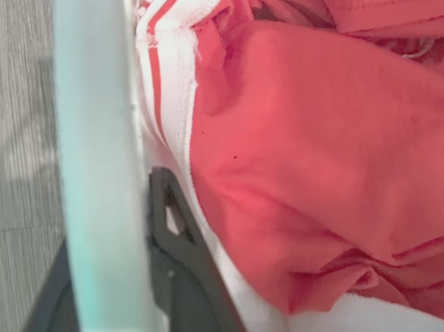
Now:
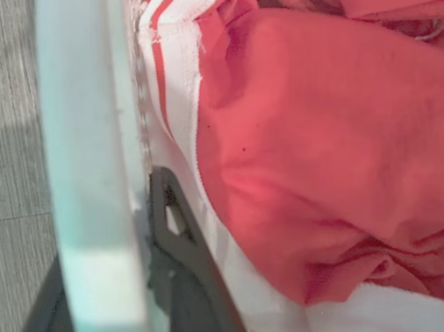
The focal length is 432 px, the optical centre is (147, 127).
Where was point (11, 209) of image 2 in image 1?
[24, 220]
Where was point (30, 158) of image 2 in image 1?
[43, 173]
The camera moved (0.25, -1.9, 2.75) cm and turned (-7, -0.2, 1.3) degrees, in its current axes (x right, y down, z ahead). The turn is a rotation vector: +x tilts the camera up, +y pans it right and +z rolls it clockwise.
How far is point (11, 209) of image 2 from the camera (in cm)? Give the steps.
In image 1: (24, 220)
Lens distortion: small
With the camera's turn undone = (24, 220) rotated by (7, 0.2, -1.3) degrees = (29, 169)
Shift in y = 169 - 209 = -40 px
Pixels from centre = 169 - 127 = 42 px
Depth = (focal length * move down - pixels from centre * move ahead) / shift = (432 * (-1.9) - 42 * 2.75) / (-40) = (-820.8 - 115.5) / (-40) = -936.3 / (-40) = 23.4 cm
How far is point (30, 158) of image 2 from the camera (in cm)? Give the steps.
In image 1: (43, 173)
Lens distortion: small
With the camera's turn undone = (43, 173) rotated by (7, 0.2, -1.3) degrees = (46, 122)
Shift in y = 122 - 158 = -36 px
Pixels from centre = 122 - 127 = -5 px
Depth = (focal length * move down - pixels from centre * move ahead) / shift = (432 * (-1.9) - (-5) * 2.75) / (-36) = (-820.8 - (-13.75)) / (-36) = -807.05 / (-36) = 22.4 cm
